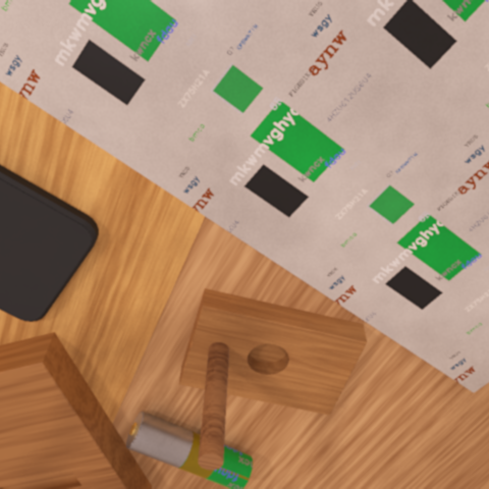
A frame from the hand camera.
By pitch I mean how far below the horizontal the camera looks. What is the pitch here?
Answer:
approx. 57 degrees
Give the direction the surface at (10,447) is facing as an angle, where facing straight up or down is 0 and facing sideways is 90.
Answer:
approx. 0 degrees
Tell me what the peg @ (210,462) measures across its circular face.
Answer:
approx. 0.010 metres
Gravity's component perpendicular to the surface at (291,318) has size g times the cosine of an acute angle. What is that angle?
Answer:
approx. 90 degrees
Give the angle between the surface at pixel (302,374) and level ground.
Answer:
approx. 0 degrees
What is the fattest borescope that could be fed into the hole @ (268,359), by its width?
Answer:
approx. 0.021 metres
